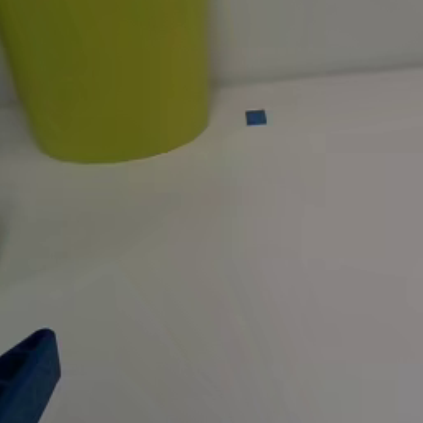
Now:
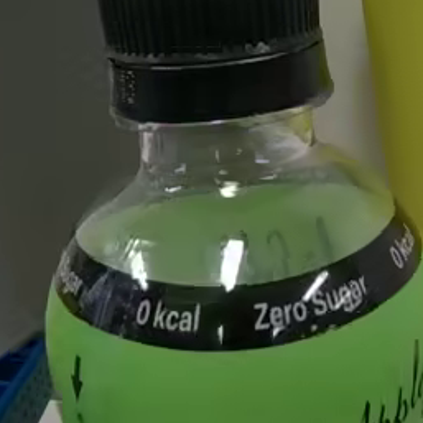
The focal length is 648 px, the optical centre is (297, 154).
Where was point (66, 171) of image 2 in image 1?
out of view
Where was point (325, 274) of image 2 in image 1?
out of view
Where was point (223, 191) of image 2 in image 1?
out of view
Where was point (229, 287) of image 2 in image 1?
out of view
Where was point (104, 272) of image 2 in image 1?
out of view
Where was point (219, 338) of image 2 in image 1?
out of view
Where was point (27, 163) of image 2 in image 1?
out of view
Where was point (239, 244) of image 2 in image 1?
out of view
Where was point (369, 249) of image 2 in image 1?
out of view
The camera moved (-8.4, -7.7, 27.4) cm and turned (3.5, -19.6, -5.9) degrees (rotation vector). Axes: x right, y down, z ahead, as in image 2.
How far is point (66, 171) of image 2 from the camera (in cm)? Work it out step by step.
Match in image 1: out of view, so can't triangulate
Depth by eye ≈ 25.5 cm
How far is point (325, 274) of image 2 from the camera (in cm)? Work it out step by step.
Match in image 1: out of view, so can't triangulate
Depth by eye ≈ 8.1 cm
